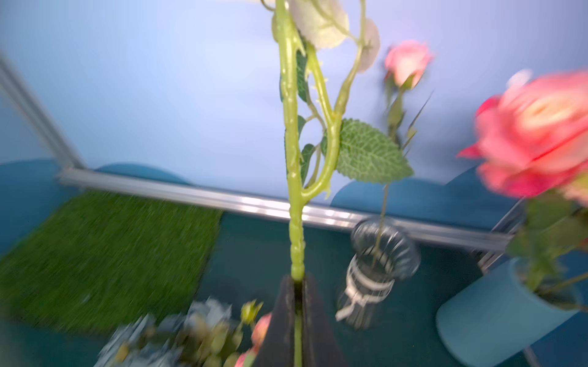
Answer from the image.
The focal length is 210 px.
Query: If this image were projected onto a see-through screen, is the pink rose seen at <409, 57> on the left or right for viewers on the projector's side?
Result: right
Query: If the image were mirrored left to right before planning, on which side, right or left, would the pink rose seen at <409, 57> appear?
Result: left
Query: Suppose the light blue vase and a cup placed at the exact middle of the image trade positions. Which way does the cup travel, right or left?
Result: right
Query: If the camera pans right, does the light blue vase leave the frame earlier or later than whatever is at the centre right now?
Result: later
